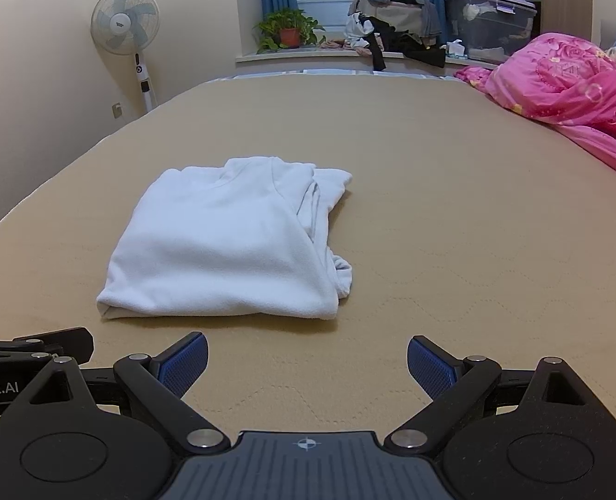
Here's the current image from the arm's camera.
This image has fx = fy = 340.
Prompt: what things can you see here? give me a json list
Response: ["folded white cloth", "tan bed surface", "pink patterned bedding", "standing fan", "potted plant", "dark clothing", "plastic bin", "robot gripper"]

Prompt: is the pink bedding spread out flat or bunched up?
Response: it's bunched up in a heap.

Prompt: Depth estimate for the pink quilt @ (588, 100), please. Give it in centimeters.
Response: approx. 66.2 centimetres

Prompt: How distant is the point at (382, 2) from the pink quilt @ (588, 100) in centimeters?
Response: approx. 151.6 centimetres

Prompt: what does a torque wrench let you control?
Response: how tightly a bolt is turned

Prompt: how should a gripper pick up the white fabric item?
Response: pinch an edge and lift gently

